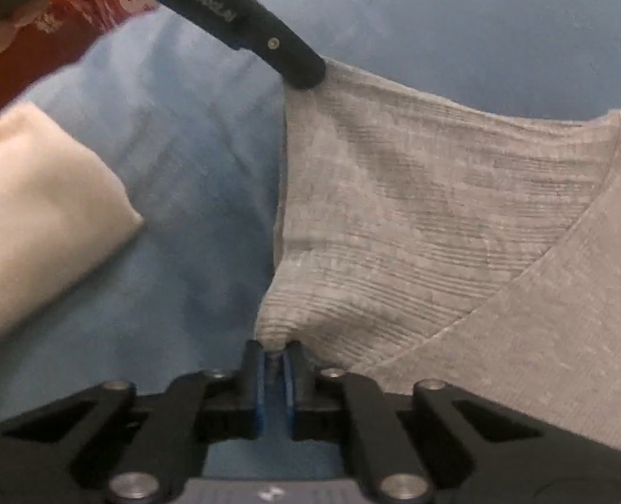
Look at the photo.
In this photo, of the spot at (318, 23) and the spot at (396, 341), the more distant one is the spot at (318, 23).
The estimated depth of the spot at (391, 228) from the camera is 17.0 cm.
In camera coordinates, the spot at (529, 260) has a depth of 16.5 cm.
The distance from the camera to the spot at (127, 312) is 19.4 cm.
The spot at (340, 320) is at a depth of 15.1 cm.
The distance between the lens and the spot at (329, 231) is 17.1 cm.
